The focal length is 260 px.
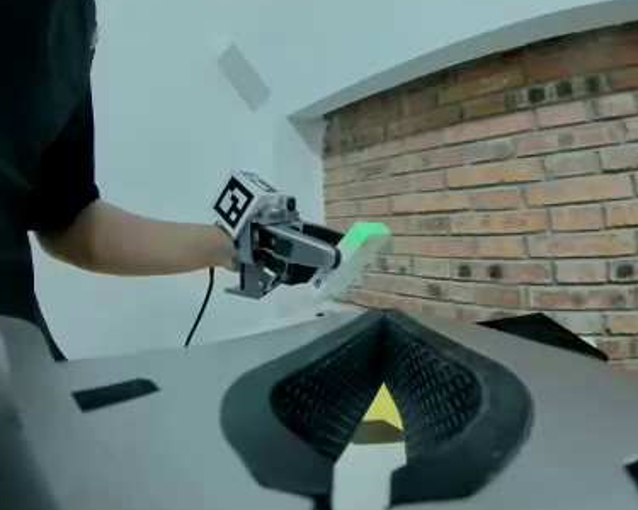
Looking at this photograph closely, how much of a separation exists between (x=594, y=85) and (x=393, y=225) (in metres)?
0.640

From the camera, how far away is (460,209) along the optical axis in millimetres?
567

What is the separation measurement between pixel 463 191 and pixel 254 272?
511 mm

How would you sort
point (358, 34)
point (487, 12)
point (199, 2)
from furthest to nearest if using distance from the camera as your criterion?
point (199, 2)
point (358, 34)
point (487, 12)

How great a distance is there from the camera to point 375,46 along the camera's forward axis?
514 mm

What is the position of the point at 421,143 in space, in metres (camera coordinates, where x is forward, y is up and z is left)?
(0.619, 0.303, -0.273)

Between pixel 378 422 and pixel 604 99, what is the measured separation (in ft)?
2.408

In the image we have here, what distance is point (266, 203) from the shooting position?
33.3 centimetres

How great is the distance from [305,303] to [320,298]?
2.126ft

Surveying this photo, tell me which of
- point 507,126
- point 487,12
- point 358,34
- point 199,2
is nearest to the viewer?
point 487,12

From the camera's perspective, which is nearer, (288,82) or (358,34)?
(358,34)

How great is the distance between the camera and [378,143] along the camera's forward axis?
28.72 inches

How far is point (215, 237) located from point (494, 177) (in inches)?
22.84

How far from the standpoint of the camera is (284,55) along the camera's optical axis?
79.3cm

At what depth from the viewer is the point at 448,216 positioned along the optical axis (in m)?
0.597

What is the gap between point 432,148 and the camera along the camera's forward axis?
594 mm

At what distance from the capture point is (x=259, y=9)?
80.1cm

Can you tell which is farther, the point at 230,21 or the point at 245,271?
the point at 230,21

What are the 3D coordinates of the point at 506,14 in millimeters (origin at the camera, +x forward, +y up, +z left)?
(265, 462, -341)

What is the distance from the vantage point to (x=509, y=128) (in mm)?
429

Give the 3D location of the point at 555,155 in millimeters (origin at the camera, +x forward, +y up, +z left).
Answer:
(366, 191, -498)

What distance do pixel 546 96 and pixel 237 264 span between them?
2.292 feet
